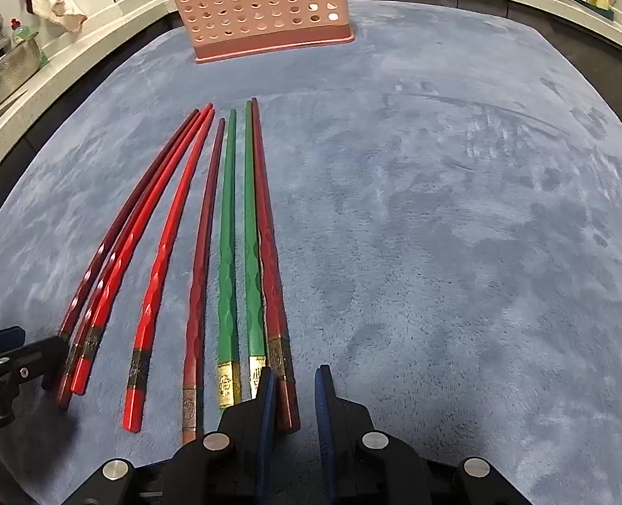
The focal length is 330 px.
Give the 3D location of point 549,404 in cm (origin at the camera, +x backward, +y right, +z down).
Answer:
(-10.1, 10.1, 5.9)

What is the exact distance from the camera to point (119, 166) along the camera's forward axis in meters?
0.24

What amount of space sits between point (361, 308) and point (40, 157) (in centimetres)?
43.4

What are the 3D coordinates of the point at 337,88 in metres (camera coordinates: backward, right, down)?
(-0.246, 0.022, -0.134)

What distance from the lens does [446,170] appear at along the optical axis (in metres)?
0.18

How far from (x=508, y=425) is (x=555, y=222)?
116mm

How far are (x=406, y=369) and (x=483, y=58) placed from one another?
32.6 cm

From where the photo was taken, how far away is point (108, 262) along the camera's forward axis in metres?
0.17

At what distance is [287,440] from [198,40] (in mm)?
399

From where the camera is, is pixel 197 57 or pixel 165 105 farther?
pixel 197 57

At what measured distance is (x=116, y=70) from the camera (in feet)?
1.38

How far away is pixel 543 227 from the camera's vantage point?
0.489ft

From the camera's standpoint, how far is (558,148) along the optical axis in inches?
7.27

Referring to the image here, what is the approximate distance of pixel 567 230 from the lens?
0.15 metres

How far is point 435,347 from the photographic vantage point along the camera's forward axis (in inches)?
4.91

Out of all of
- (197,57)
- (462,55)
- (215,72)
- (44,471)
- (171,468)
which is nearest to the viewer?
(171,468)

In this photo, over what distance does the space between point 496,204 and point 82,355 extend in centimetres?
24.0

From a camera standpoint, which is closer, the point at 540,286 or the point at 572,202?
the point at 540,286

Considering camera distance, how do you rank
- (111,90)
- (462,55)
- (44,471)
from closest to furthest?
1. (44,471)
2. (462,55)
3. (111,90)

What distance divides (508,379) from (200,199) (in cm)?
18.9

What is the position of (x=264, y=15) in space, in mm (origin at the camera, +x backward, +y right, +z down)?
(-283, -45, -255)

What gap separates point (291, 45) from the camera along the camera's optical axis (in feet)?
1.02
